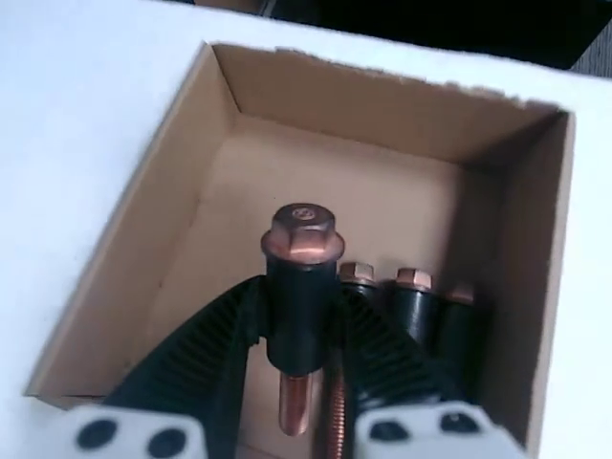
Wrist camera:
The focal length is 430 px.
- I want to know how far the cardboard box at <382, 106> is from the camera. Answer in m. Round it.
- About 0.20 m.
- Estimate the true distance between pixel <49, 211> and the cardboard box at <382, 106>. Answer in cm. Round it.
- About 19 cm.
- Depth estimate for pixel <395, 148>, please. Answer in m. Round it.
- About 0.23 m.
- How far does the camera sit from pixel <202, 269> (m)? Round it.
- About 0.21 m.
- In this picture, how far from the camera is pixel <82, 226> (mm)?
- About 233 mm.
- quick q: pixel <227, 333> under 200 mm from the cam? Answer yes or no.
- Yes.
